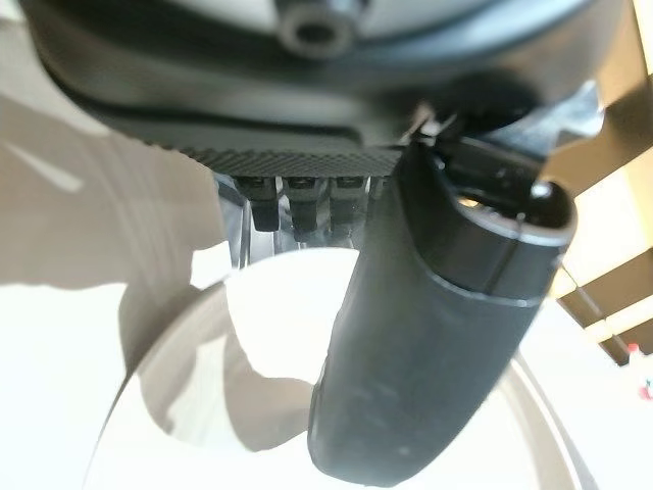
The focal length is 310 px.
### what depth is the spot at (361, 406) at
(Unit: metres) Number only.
0.071

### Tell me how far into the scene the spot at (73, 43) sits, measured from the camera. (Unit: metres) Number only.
0.043

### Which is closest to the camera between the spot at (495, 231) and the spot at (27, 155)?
spot at (495, 231)

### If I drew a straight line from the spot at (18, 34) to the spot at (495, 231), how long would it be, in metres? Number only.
0.124

